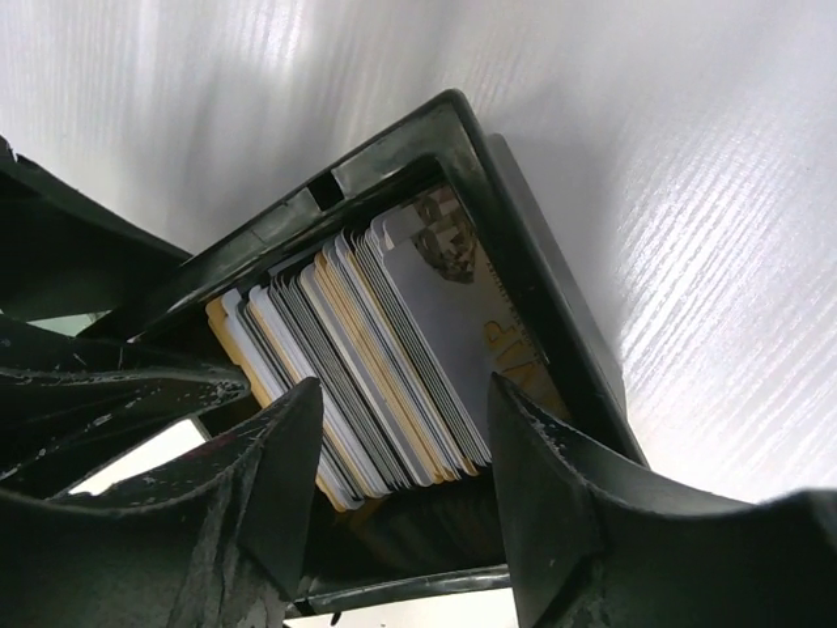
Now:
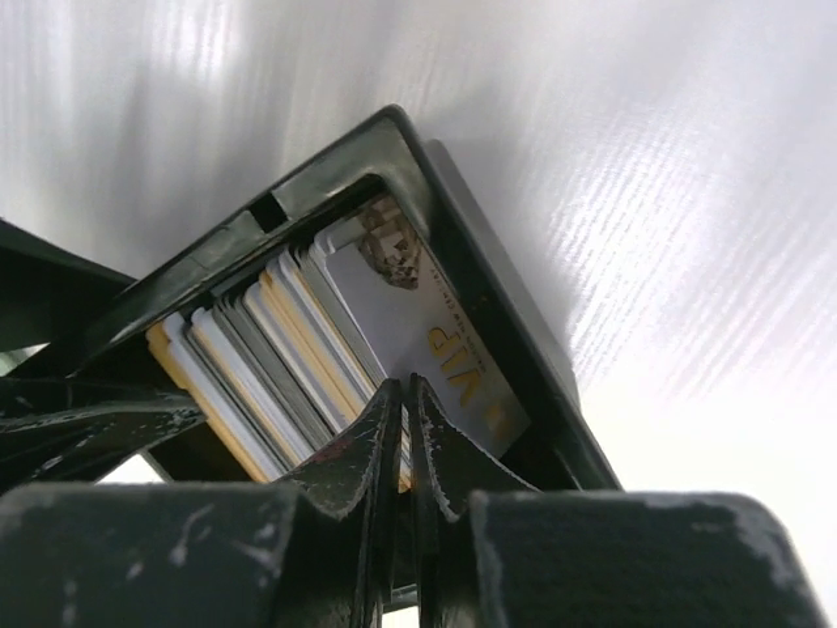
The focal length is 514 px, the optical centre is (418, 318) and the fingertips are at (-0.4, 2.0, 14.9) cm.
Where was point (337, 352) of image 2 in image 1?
[383, 338]
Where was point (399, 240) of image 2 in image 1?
[455, 234]
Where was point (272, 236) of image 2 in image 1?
[328, 213]
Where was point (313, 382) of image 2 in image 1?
[358, 366]
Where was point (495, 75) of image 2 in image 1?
[558, 74]
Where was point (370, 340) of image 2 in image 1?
[424, 331]
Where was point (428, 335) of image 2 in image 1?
[483, 328]
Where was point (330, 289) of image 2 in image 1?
[383, 277]
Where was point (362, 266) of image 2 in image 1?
[418, 260]
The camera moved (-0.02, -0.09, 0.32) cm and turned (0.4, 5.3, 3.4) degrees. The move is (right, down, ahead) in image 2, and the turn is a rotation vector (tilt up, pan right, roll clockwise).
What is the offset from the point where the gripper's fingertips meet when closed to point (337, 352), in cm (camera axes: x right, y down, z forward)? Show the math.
Match in image 1: (383, 338)
Lens distortion: small
Without the rotation = (383, 338) rotated by (-0.4, -5.3, -3.4) degrees = (336, 345)
Disparity in y = 345 − 352 = -7 px, too small to triangulate
Depth by eye ≈ 15.3 cm
Right of the camera = (x − centre x) × depth ÷ focal length = (337 − 418) × 15.3 ÷ 514 = -2.4 cm
Down from the camera = (y − centre y) × depth ÷ focal length = (352 − 318) × 15.3 ÷ 514 = 1.0 cm
From the fingertips = (right, down, depth) − fingertips = (-2.4, 1.0, 15.3) − (-0.4, 2.0, 14.9) = (-2.0, -1.0, 0.4) cm
Between the fingers? maybe
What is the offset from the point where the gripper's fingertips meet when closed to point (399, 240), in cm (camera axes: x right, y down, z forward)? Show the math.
Match in image 1: (455, 234)
Lens distortion: small
Without the rotation = (455, 234) rotated by (-0.4, -5.3, -3.4) degrees = (402, 237)
Disparity in x = 402 − 399 = 3 px, too small to triangulate
Depth by eye ≈ 14.3 cm
Right of the camera = (x − centre x) × depth ÷ focal length = (399 − 418) × 14.3 ÷ 514 = -0.5 cm
Down from the camera = (y − centre y) × depth ÷ focal length = (240 − 318) × 14.3 ÷ 514 = -2.2 cm
From the fingertips = (right, down, depth) − fingertips = (-0.5, -2.2, 14.3) − (-0.4, 2.0, 14.9) = (-0.1, -4.2, -0.6) cm
Between the fingers? no
